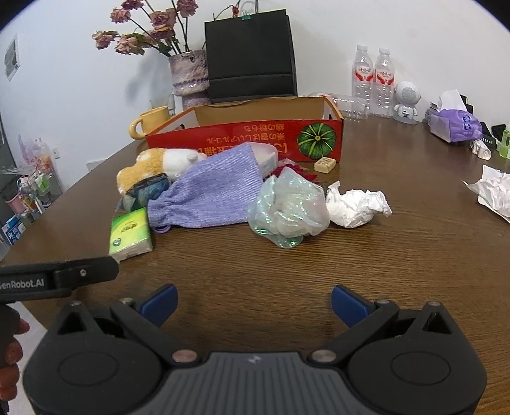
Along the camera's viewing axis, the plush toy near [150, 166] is 305 mm out.
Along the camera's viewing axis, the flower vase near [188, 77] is 607 mm out.
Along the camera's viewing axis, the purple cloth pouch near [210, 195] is 271 mm out.
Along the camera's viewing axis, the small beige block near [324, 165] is 319 mm out.
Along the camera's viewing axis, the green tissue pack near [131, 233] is 232 mm out.
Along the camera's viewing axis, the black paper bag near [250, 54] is 534 mm out.
